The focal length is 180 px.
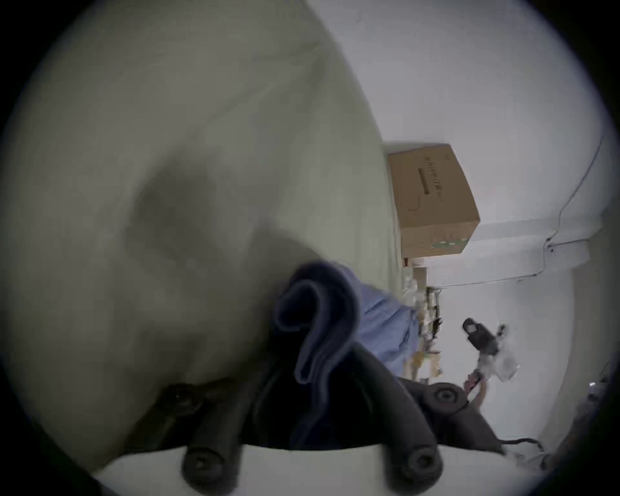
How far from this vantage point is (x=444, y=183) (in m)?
0.851

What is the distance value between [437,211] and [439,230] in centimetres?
10.6

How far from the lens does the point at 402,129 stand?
90.4cm

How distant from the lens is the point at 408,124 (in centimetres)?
85.4

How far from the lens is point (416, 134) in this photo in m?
0.914

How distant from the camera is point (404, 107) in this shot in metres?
0.754

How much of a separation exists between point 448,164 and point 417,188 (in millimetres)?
301

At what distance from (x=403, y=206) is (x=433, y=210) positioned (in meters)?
0.178

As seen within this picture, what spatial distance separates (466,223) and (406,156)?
61.9 centimetres

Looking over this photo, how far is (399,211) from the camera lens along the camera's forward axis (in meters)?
0.960

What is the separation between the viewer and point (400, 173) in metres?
1.034

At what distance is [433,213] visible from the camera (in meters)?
0.845

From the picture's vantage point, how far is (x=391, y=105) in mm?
767

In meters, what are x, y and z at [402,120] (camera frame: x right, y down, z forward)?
(0.554, -0.777, 0.840)

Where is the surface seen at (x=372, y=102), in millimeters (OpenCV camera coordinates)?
(344, -818, 772)

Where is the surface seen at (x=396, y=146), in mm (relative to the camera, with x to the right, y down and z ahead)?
(585, -702, 1040)

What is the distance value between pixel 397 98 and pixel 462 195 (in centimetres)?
65.0

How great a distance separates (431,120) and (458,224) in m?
0.658
